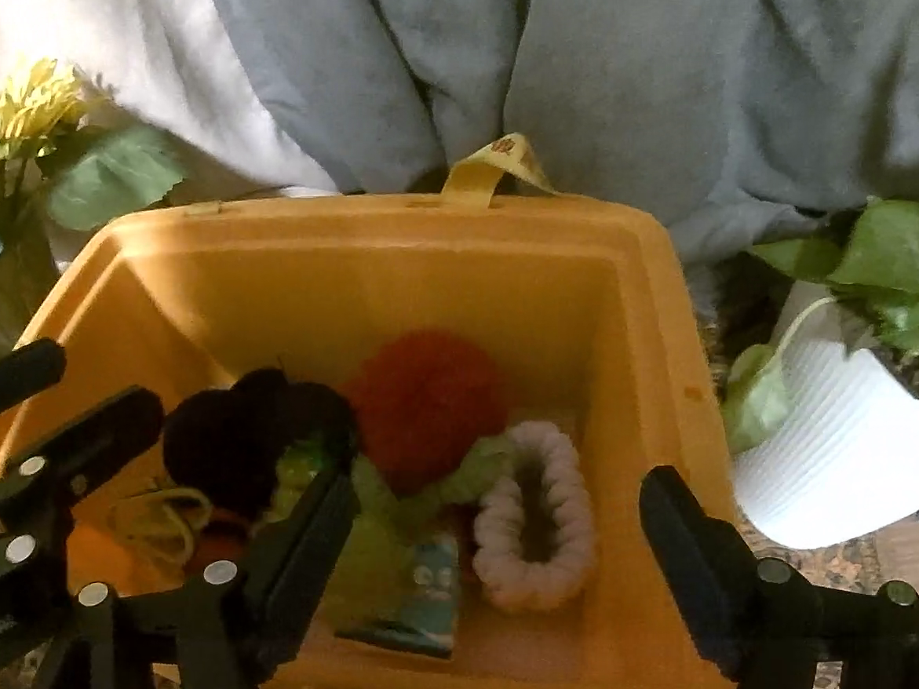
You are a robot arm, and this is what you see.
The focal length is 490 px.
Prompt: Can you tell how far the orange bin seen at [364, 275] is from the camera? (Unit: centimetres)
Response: It's about 21.2 centimetres away.

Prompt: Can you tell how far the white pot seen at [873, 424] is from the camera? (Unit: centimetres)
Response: It's about 13.7 centimetres away.

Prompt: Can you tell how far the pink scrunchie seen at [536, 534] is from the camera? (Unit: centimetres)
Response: It's about 19.4 centimetres away.

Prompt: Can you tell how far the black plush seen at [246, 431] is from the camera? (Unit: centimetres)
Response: It's about 22.6 centimetres away.

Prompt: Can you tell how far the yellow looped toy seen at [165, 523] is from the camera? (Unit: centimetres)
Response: It's about 15.9 centimetres away.

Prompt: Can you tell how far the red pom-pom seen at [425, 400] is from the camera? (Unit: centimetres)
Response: It's about 20.7 centimetres away.

